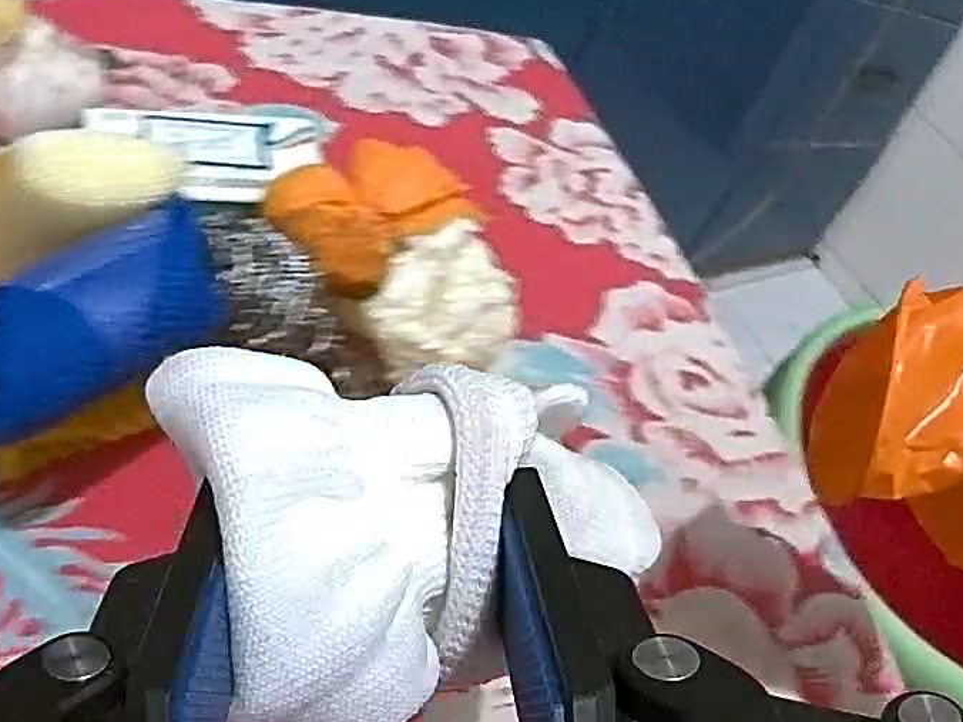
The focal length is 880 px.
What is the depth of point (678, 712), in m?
0.07
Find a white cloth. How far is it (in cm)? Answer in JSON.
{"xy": [356, 513], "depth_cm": 10.2}
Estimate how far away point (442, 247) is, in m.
0.28
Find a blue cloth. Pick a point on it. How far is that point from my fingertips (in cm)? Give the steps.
Where the fingertips would meet: pixel (379, 492), depth ≈ 13.1 cm
Blue cloth: pixel (96, 314), depth ≈ 19.5 cm
Forward = object depth - fingertip depth = 19.5 - 13.1 = 6.4 cm
Right of the fingertips ≈ -6.5 cm
Down from the fingertips ≈ -2.3 cm
Straight-line distance = √(forward² + right² + down²) = √(6.4² + (-6.5)² + (-2.3)²) = 9.4 cm
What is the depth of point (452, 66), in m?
0.46
